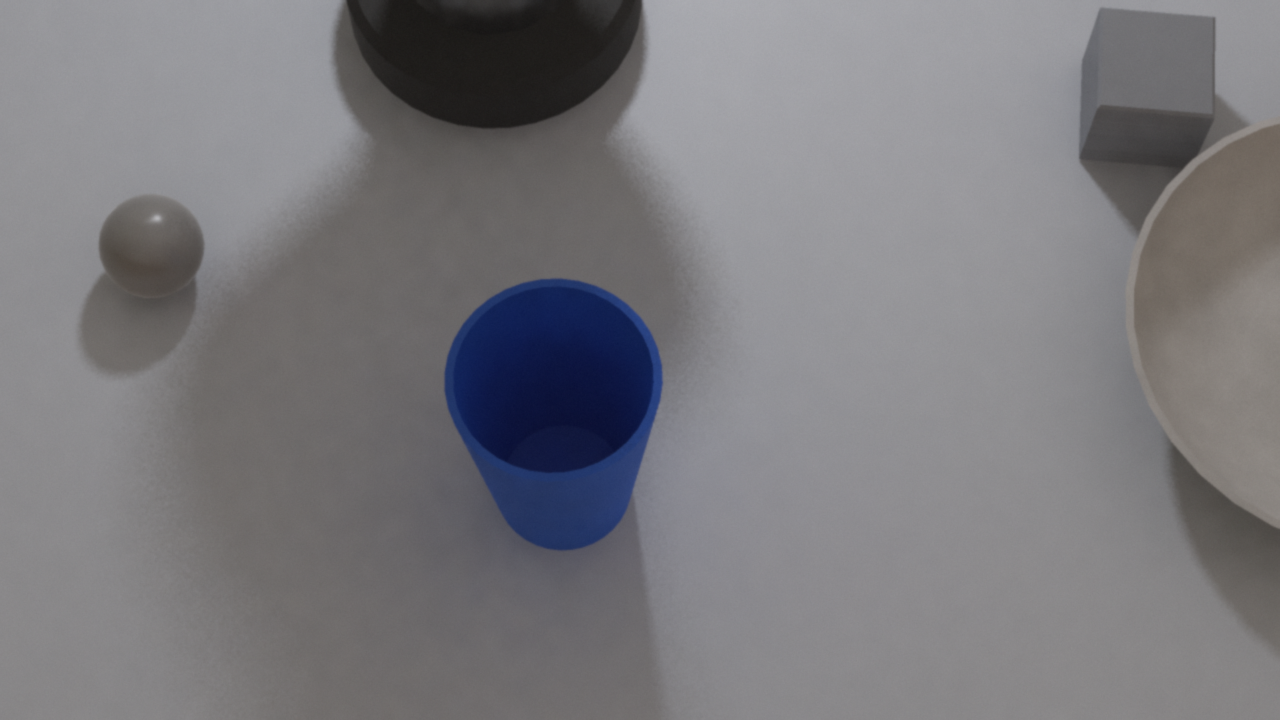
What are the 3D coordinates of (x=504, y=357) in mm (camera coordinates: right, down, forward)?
(-48, -1, 848)

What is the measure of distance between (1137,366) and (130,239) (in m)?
0.376

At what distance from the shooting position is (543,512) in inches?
32.94

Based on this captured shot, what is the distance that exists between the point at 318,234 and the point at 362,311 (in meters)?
0.038

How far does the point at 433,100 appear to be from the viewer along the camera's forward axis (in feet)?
3.101

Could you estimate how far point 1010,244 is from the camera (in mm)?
943

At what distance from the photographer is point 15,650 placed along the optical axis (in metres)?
0.882

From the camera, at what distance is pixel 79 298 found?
935 mm

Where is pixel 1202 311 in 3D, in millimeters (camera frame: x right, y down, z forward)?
(215, -19, 922)

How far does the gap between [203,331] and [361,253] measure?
0.223ft

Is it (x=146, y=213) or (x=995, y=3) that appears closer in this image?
(x=146, y=213)

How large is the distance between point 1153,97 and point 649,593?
0.881ft

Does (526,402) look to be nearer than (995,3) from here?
Yes

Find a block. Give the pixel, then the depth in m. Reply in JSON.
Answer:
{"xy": [1147, 87], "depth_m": 0.918}

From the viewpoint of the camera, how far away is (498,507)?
88.8 centimetres

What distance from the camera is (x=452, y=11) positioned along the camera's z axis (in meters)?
0.928

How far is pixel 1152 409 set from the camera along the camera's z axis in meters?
0.873
